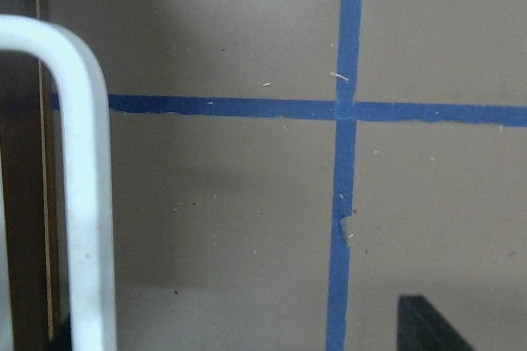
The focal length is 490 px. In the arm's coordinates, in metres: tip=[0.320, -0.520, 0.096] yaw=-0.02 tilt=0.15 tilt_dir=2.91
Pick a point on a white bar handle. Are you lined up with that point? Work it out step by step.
White bar handle: pixel (87, 193)
Where the gripper would land: (262, 227)
Offset right in the picture: about -0.039 m
Offset up in the picture: about 0.045 m
Picture right, in the arm's axes = (cos(yaw), sin(yaw)) = (cos(-0.02), sin(-0.02)) = (1.000, -0.020)
Picture up, in the arm's axes = (-sin(yaw), cos(yaw)) = (0.020, 1.000)
Move = offset right * picture right + offset up * picture up = -0.039 * (1.000, -0.020) + 0.045 * (0.020, 1.000) = (-0.038, 0.046) m
Target = tip + move = (0.320, -0.520) + (-0.038, 0.046) = (0.282, -0.474) m
Length of the move = sqrt((-0.038)^2 + 0.046^2) = 0.060 m
Lined up (within 0.02 m)? 0.060 >= 0.02, so no
